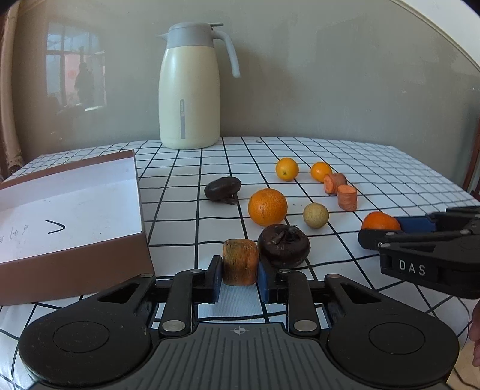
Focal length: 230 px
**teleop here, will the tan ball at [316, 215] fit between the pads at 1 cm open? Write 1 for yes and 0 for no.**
0

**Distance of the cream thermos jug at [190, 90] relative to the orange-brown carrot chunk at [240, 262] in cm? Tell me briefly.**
About 36.5 cm, straight-line.

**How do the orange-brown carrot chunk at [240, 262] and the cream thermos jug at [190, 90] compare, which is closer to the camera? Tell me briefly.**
It's the orange-brown carrot chunk.

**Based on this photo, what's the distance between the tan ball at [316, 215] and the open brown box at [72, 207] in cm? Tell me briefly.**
It's about 29.7 cm.

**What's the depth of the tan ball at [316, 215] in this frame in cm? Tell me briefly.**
Roughly 21.5 cm from the viewpoint.

